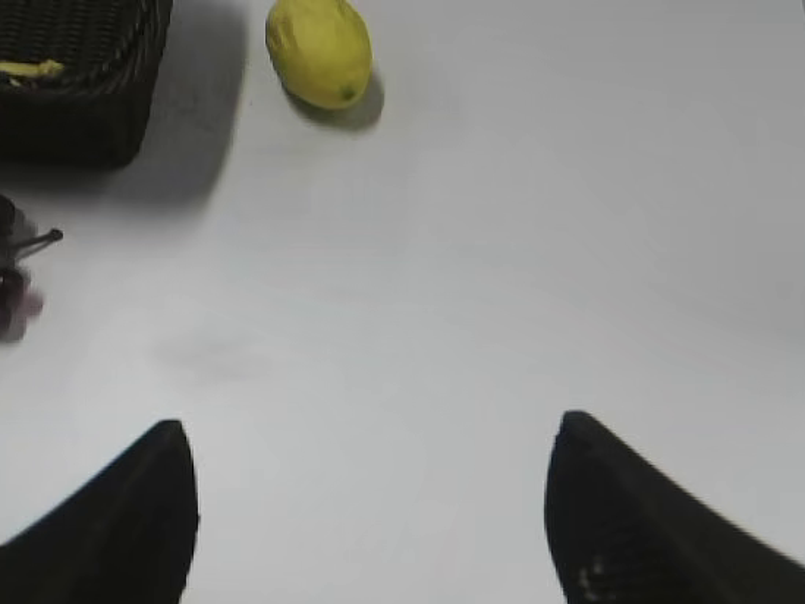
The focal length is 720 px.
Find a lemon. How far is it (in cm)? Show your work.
Location: (318, 52)
Endpoints: (270, 56), (373, 56)
Size in the image = 373 − 270 = 103 px
Physical size ≈ 6.2 cm
Depth = focal length × physical size / size in the image = 720 × 6.2 / 103 = 43.3 cm
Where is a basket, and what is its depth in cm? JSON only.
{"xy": [35, 118], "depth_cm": 36.1}
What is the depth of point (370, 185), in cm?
44.2
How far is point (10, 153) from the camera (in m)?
0.41
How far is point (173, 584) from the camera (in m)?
0.11
